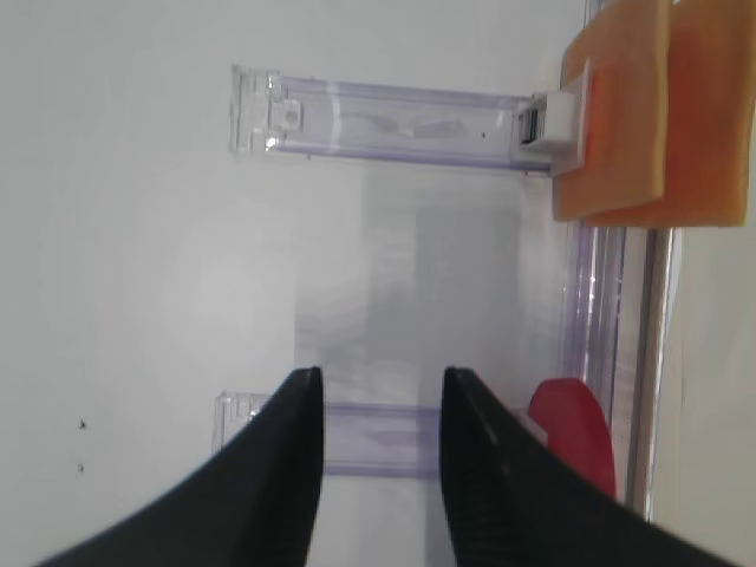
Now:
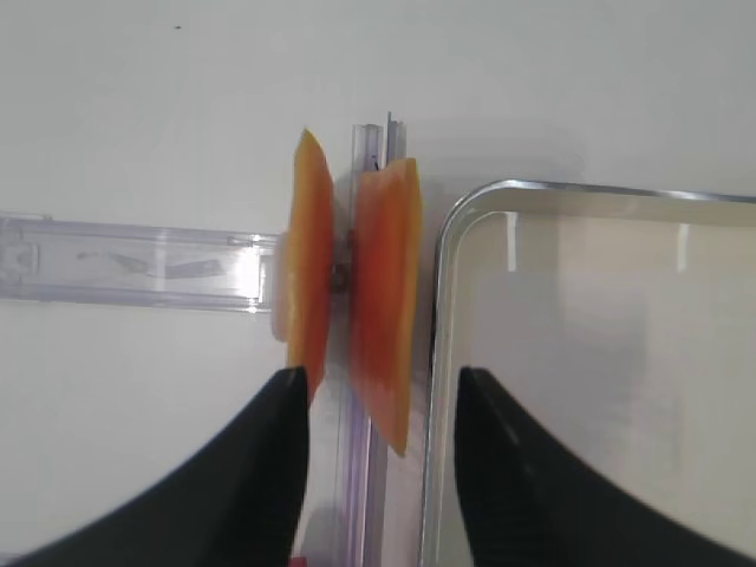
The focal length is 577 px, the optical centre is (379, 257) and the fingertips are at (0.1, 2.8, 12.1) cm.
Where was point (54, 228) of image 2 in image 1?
[315, 87]
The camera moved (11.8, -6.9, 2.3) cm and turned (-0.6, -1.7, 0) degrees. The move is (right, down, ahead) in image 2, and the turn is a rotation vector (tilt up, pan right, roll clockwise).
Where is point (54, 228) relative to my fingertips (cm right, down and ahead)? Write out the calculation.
Same point in image 1: (315, 87)
Lens distortion: small
With the camera's turn undone = (315, 87) rotated by (0.6, 1.7, 0) degrees = (332, 81)
Shift in x = 332 − 54 = 278 px
Pixels from centre = 332 − 379 = -47 px
Depth = (focal length × move right − pixels from centre × move ahead) ÷ shift = (577 × 11.8 − (-47) × 2.3) ÷ 278 = (6808.6 − (-108.1)) ÷ 278 = 6916.7 ÷ 278 = 24.9 cm
Right of the camera ≈ -13.8 cm
Down from the camera ≈ -1.2 cm
From the fingertips = (right, down, depth) − fingertips = (-13.8, -1.2, 24.9) − (0.1, 2.8, 12.1) = (-13.9, -4.0, 12.8) cm
Between the fingers? no
